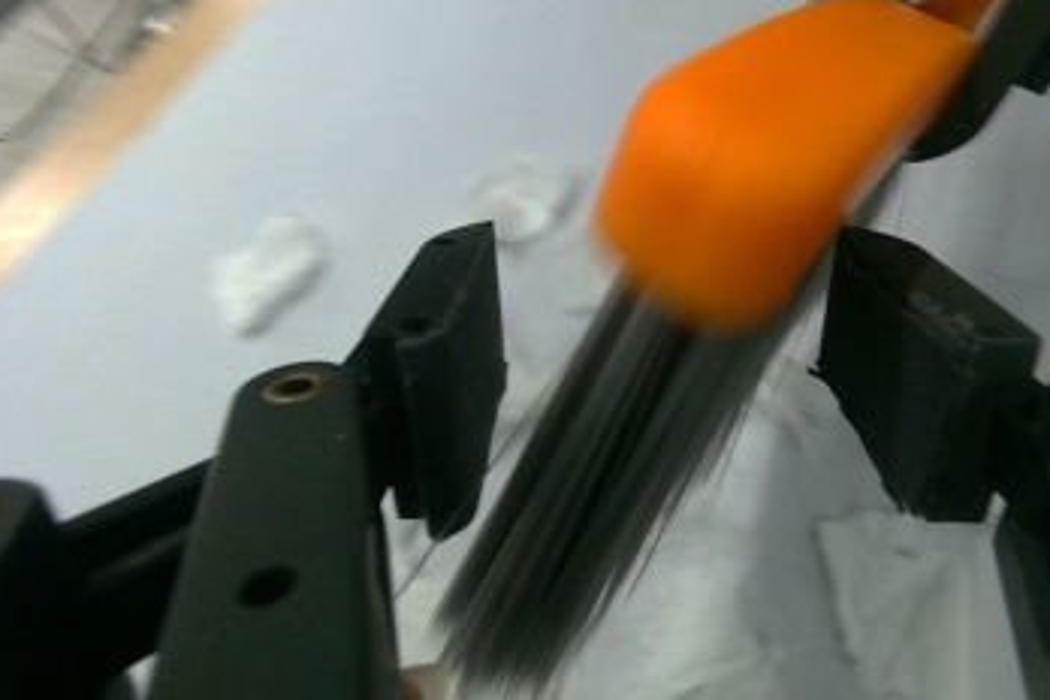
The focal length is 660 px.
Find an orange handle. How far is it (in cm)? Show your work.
Pixel: (767, 131)
Edges: (680, 66), (853, 203)
Apparent size = √((853 - 680)² + (203 - 66)²) = 221 px
True size ≈ 3.0 cm
Distance = focal length · true size / apparent size = 660 · 3.0 / 221 = 9.0 cm
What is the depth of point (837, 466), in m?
0.193
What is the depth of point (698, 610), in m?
0.182
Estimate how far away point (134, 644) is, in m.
0.071
